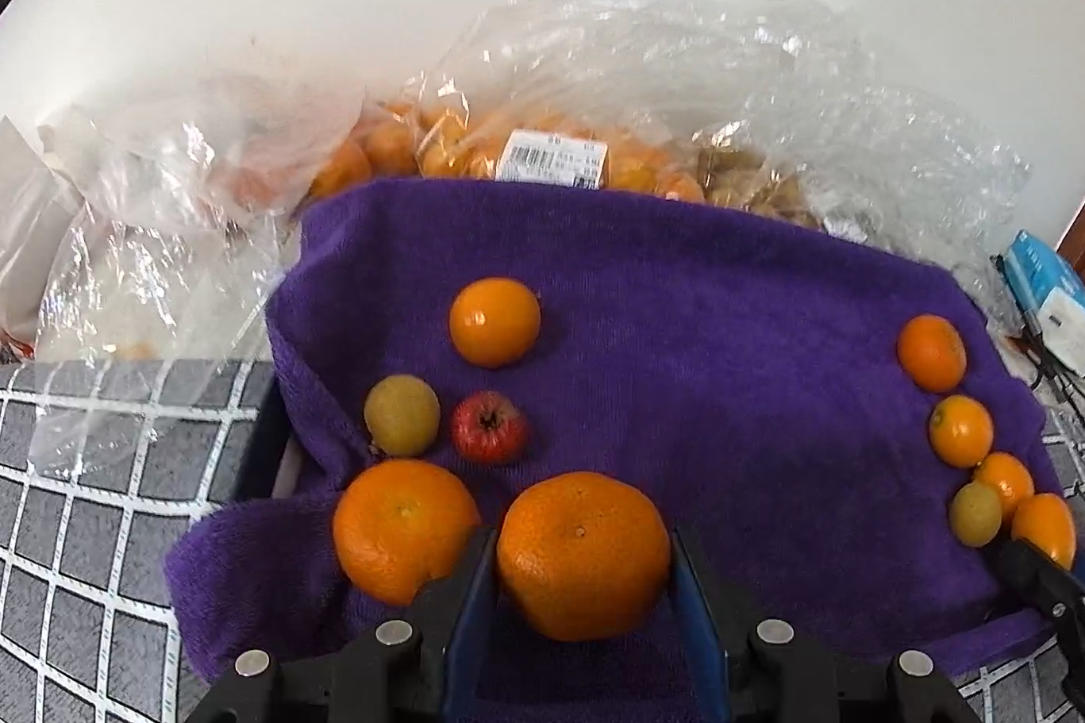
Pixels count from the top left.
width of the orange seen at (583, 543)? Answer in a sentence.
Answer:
I'd put it at 4.0 cm.
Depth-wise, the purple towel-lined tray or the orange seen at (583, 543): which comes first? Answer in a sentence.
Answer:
It looks like the orange is nearer.
